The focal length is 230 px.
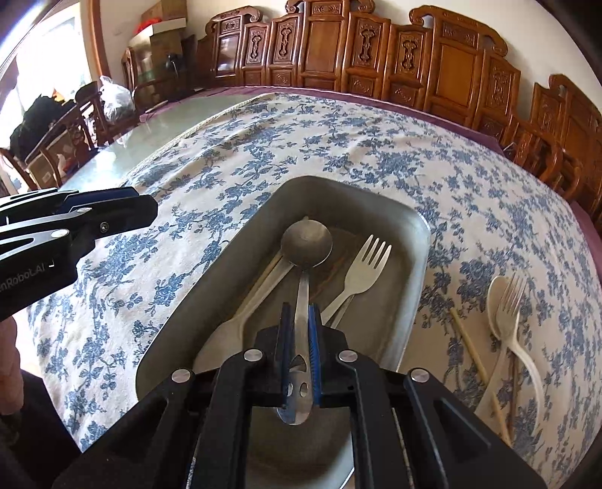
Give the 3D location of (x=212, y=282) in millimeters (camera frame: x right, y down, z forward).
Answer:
(-56, 18, 140)

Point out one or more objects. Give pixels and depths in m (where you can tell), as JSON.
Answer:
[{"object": "cream spoon", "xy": [494, 298], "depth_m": 0.144}, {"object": "pale fork", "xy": [363, 269], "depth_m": 0.182}, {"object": "metal spoon", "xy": [306, 263], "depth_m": 0.177}, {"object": "pale spoon", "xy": [230, 335], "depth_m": 0.144}, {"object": "chopstick", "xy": [468, 346], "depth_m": 0.143}, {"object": "metal tray", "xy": [414, 263]}]

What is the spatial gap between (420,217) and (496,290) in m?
0.10

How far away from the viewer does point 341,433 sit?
11.7cm

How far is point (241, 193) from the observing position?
10.40 inches

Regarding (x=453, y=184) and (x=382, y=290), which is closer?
(x=382, y=290)

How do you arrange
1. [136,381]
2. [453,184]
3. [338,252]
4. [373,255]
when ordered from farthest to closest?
[453,184], [338,252], [373,255], [136,381]

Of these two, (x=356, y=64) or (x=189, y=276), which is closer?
(x=189, y=276)

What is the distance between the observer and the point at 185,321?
0.408 ft

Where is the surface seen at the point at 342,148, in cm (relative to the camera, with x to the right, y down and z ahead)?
(6.7, -16.4, 33.0)

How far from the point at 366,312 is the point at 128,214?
17.2 cm

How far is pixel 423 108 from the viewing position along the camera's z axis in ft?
2.80

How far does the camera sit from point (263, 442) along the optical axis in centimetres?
11.4

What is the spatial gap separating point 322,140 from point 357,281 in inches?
10.60

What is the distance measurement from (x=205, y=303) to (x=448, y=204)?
293 millimetres

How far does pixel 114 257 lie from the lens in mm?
212

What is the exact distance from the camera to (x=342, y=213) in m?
0.20

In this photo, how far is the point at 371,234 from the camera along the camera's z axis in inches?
7.78
